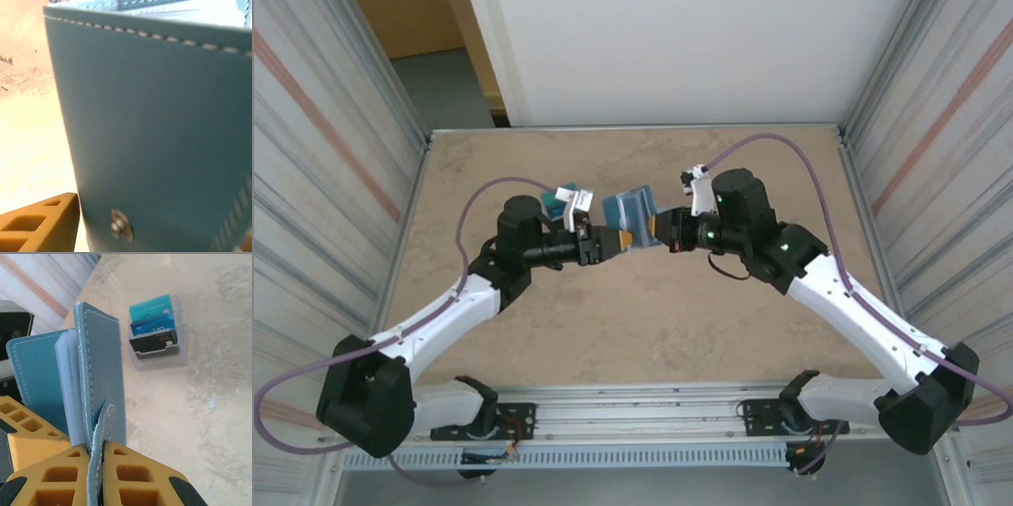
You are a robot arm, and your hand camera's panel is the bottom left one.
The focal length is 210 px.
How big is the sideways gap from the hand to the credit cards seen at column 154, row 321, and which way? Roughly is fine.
right by 11 cm
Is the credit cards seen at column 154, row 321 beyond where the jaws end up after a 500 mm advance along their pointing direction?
no
